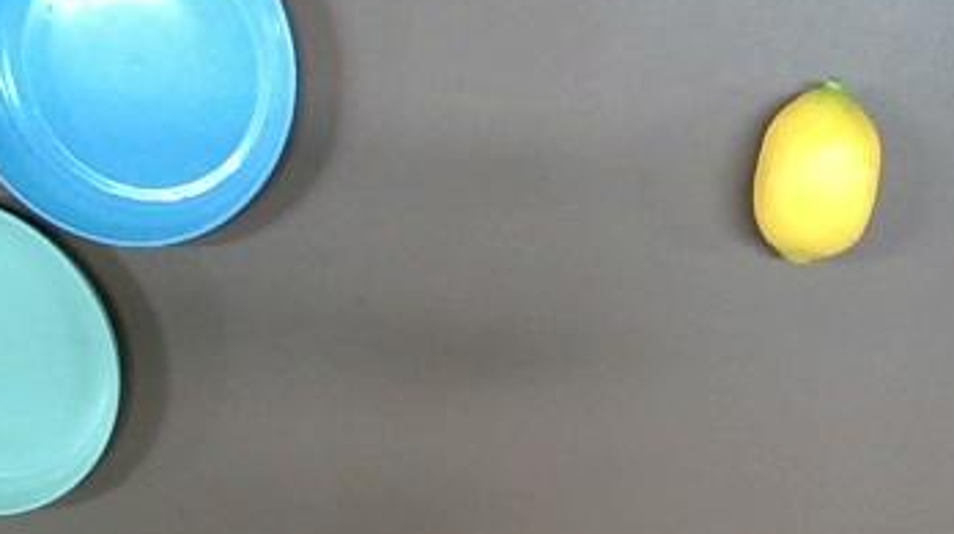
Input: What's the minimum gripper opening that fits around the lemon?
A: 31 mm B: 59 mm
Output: B: 59 mm
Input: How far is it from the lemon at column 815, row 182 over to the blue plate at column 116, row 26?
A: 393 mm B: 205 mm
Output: A: 393 mm
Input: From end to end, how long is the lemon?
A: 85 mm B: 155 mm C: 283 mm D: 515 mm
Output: A: 85 mm
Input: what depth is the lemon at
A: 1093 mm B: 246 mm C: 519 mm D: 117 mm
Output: C: 519 mm
